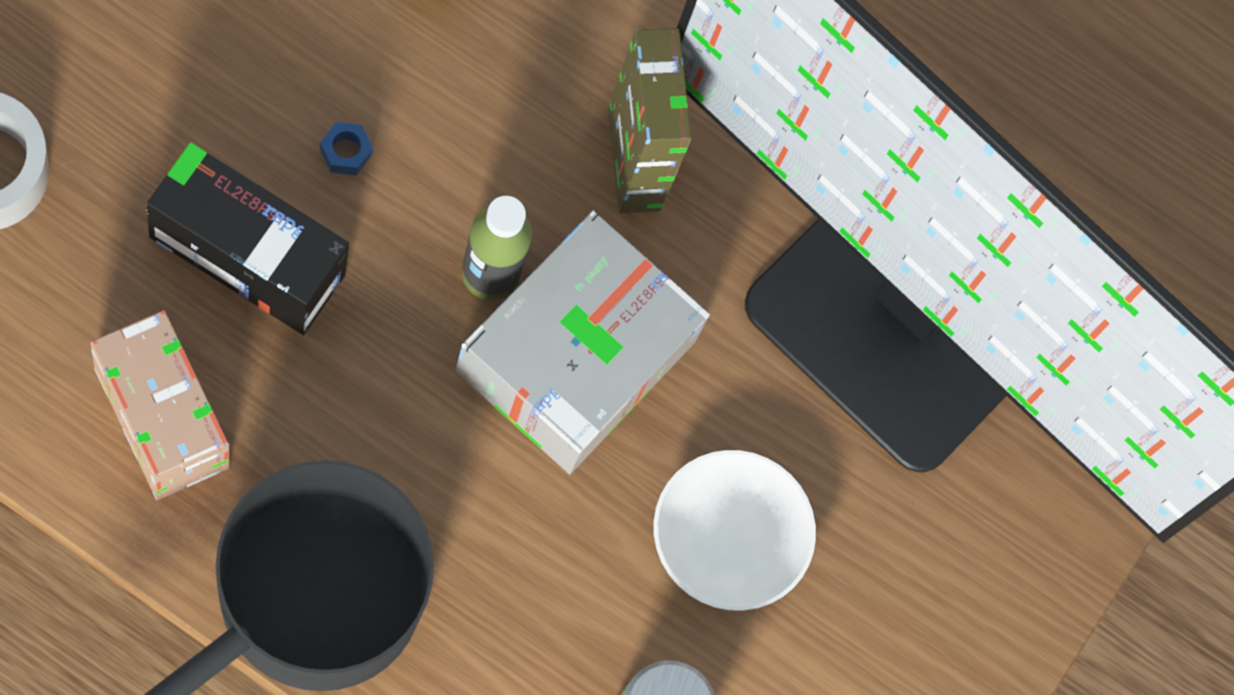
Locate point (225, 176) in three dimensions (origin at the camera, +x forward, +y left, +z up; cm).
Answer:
(244.5, 31.7, 13.8)

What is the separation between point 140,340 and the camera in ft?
7.89

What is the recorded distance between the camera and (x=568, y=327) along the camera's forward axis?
2.45m

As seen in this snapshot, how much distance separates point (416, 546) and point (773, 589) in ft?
0.97

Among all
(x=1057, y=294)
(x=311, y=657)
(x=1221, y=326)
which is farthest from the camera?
(x=1221, y=326)

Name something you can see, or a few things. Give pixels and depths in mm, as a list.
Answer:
- nut (352, 135): 2550 mm

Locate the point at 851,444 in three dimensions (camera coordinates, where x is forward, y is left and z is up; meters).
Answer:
(2.542, -0.197, -0.081)

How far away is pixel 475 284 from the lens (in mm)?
2512

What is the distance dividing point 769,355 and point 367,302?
0.34 meters

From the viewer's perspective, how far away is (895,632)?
2.50 meters

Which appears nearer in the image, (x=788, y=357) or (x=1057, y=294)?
(x=1057, y=294)

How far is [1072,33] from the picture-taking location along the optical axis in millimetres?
2672

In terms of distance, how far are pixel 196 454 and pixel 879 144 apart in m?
0.59

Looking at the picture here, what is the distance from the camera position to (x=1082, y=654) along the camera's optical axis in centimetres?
321.0

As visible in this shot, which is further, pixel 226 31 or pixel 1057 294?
pixel 226 31

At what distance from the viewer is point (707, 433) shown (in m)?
2.53

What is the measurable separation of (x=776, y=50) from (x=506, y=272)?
11.99 inches

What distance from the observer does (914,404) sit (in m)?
2.55
